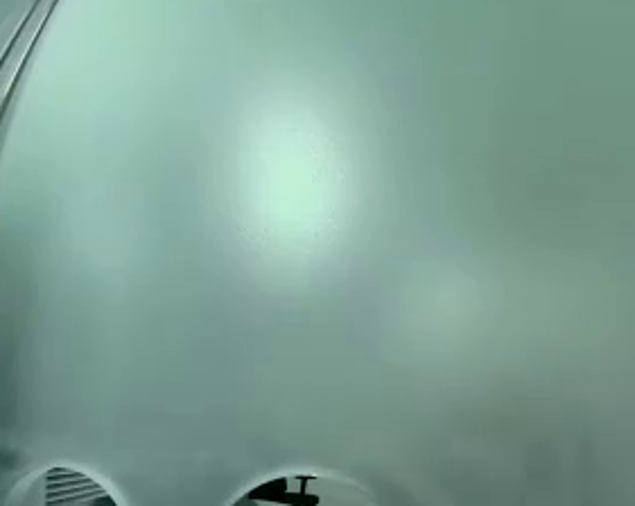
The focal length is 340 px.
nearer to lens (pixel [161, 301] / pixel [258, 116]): pixel [161, 301]
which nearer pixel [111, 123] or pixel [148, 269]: pixel [148, 269]
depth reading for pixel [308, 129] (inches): 5.7
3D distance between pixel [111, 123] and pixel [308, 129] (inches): 3.3
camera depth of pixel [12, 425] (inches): 2.8
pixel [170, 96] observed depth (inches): 5.6
